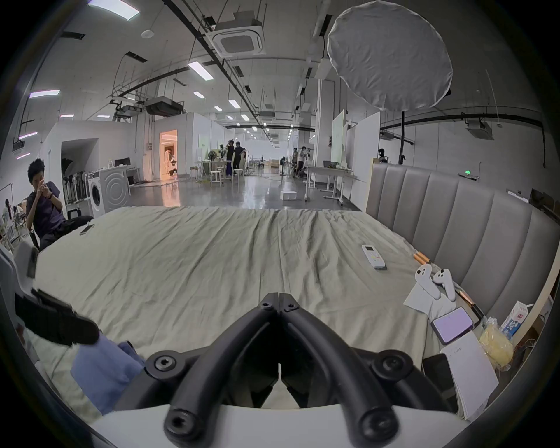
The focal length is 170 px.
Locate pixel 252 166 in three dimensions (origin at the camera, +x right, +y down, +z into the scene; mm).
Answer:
(-1142, -2391, 6483)

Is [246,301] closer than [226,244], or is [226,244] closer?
[246,301]

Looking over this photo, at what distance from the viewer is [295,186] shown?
16.492 feet

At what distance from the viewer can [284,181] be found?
5.563 meters

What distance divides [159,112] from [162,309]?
775.3 cm

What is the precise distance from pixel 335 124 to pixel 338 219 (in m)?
4.062

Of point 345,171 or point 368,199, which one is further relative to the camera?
point 345,171

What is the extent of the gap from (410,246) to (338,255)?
37.7 cm

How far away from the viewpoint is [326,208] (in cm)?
299.8

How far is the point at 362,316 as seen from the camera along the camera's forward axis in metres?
0.302

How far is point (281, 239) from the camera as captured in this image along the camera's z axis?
0.631 m

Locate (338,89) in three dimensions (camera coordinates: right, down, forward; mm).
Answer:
(2110, -4892, 4488)

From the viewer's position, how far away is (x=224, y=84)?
489.5 centimetres

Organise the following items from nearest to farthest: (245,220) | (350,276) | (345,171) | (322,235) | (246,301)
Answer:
(246,301), (350,276), (322,235), (245,220), (345,171)

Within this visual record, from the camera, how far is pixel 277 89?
5733 millimetres

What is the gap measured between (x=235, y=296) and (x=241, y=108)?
8.224 m

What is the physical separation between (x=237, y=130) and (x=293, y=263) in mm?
7550

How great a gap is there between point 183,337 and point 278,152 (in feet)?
23.451

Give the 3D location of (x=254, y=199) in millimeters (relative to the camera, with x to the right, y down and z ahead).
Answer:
(-541, -512, 3389)

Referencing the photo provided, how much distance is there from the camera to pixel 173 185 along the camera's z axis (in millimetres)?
4889

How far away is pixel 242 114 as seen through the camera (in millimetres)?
6394

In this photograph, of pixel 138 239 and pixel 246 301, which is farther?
pixel 138 239

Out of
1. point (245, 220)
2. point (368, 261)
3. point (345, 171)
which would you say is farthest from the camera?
point (345, 171)
